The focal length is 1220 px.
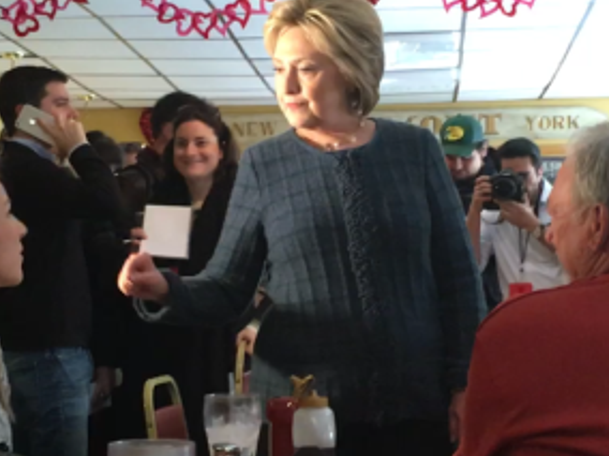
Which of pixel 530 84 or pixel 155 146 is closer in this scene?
pixel 155 146

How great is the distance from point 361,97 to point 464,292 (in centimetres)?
43

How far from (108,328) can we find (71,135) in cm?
64

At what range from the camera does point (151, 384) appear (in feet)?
9.47

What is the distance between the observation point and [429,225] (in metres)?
2.38

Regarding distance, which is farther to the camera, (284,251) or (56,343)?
(56,343)

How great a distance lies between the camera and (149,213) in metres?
3.54

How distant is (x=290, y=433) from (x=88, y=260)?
192 cm

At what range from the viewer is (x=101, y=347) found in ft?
12.6

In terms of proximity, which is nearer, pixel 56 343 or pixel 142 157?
pixel 56 343

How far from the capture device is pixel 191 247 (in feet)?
12.4

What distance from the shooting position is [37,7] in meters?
5.90

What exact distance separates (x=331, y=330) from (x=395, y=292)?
0.14 meters

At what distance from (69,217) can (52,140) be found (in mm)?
250

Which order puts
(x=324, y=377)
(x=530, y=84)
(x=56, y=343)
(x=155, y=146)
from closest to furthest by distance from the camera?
(x=324, y=377)
(x=56, y=343)
(x=155, y=146)
(x=530, y=84)

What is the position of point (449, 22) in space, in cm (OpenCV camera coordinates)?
(103, -147, 884)

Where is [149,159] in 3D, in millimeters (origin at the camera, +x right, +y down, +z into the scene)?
(-549, -241, 4330)

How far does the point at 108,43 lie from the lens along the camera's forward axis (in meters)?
9.36

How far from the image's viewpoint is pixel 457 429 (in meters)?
2.33

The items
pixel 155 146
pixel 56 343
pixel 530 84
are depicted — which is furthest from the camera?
pixel 530 84

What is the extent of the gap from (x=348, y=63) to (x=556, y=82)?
9.78 m

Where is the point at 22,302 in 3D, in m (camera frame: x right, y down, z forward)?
(-0.76, 0.20, 3.30)

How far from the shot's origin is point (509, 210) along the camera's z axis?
15.8 ft
